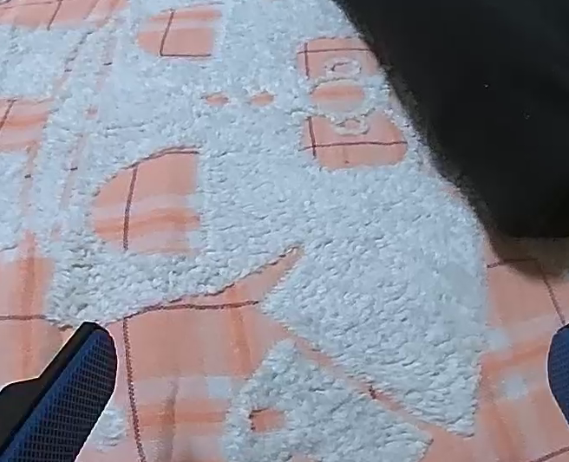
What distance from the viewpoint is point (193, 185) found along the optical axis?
0.216 meters

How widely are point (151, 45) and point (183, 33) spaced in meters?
0.020

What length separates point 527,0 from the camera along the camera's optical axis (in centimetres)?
23.0

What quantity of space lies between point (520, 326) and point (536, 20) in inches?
5.63

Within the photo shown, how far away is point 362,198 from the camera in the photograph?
0.214 m

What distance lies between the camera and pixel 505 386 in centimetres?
17.2

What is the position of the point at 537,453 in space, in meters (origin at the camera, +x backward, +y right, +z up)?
(-0.159, 0.085, -0.079)

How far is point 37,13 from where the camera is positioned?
29.1cm

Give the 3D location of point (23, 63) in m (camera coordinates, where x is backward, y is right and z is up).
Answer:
(-0.263, -0.148, 0.090)

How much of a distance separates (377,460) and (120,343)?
3.62 inches

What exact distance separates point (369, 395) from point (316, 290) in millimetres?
42

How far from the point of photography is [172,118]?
24.0 cm

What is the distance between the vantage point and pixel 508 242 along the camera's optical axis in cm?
20.2

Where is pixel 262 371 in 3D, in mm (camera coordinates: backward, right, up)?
(-170, -8, -46)

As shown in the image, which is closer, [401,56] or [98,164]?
[98,164]

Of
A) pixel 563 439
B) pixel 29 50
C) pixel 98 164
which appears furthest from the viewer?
pixel 29 50

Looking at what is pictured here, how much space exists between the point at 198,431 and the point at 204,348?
0.028 meters

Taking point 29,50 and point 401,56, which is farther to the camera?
point 29,50

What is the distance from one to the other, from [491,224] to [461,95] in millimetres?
55

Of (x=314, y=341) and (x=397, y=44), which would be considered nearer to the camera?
(x=314, y=341)

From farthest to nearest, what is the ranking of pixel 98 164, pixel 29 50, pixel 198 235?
pixel 29 50
pixel 98 164
pixel 198 235

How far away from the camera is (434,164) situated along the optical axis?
0.755 ft

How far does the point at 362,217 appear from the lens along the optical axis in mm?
208
